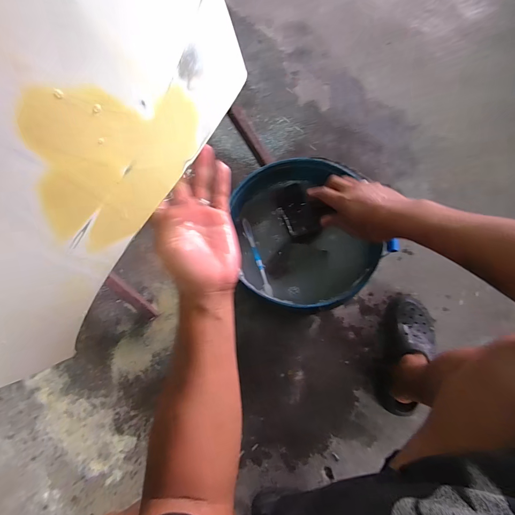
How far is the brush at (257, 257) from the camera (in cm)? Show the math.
Edges: (243, 218), (270, 296)
Actual span parallel to the image plane: about 17.4 cm
Span in the image = sqrt((270 - 243)^2 + (296 - 218)^2) = 83 px
Focal length: about 300 px
Distance = focal length * actual span / span in the image = 300 * 17.4 / 83 = 62.9 cm
